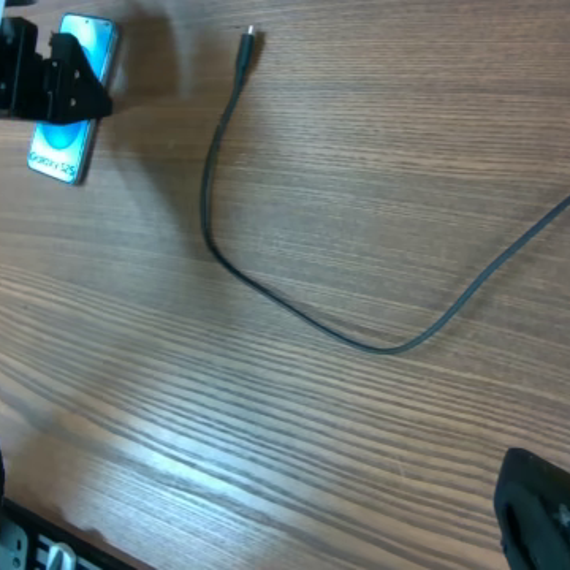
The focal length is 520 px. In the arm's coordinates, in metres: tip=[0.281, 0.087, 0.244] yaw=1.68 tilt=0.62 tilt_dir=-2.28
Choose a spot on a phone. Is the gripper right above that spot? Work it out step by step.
Phone: pixel (62, 141)
Spot straight below the gripper: (428, 341)
Offset right in the picture ~ -0.313 m
Offset up in the picture ~ 0.164 m
Picture right, in the arm's axes = (cos(yaw), sin(yaw)) = (cos(1.68), sin(1.68)) = (-0.109, 0.994)
Picture up, in the arm's axes = (-sin(yaw), cos(yaw)) = (-0.994, -0.109)
Move = offset right * picture right + offset up * picture up = -0.313 * (-0.109, 0.994) + 0.164 * (-0.994, -0.109) = (-0.129, -0.329) m
Target = tip + move = (0.281, 0.087) + (-0.129, -0.329) = (0.152, -0.242) m
Distance to move = sqrt((-0.129)**2 + (-0.329)**2) = 0.353 m
Lined up (within 0.02 m)? 0.353 >= 0.02, so no
